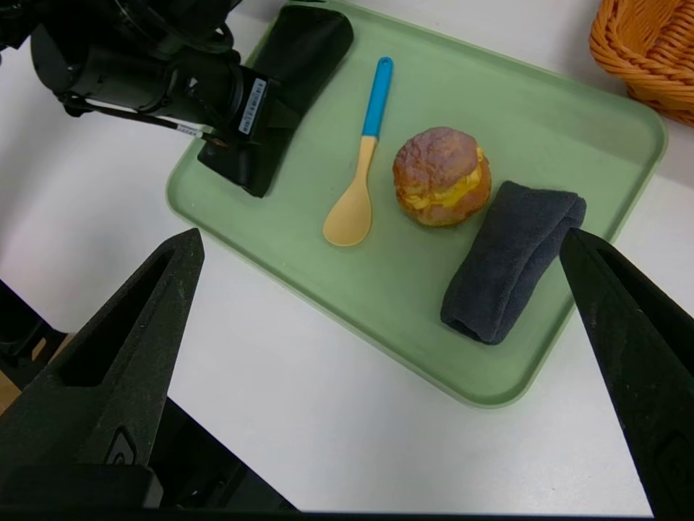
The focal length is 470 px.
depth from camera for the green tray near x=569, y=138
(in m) Roughly 0.383 meters.
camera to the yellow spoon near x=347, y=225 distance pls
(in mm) Estimated at 413 millimeters.
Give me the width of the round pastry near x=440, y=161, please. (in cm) Somewhere near 7.3 centimeters.
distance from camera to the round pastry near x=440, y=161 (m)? It's 0.347 meters away.
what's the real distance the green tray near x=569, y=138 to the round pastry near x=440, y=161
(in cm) Just about 12.2 centimeters.
